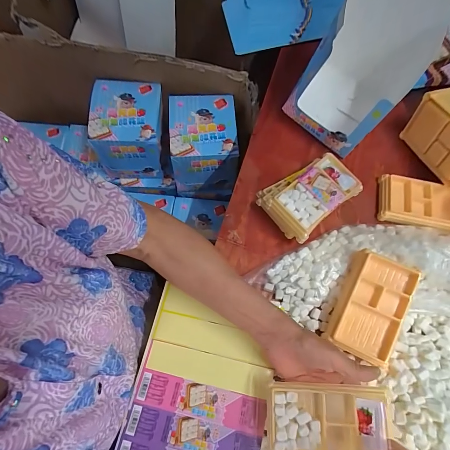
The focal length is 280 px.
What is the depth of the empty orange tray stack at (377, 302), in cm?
36.9
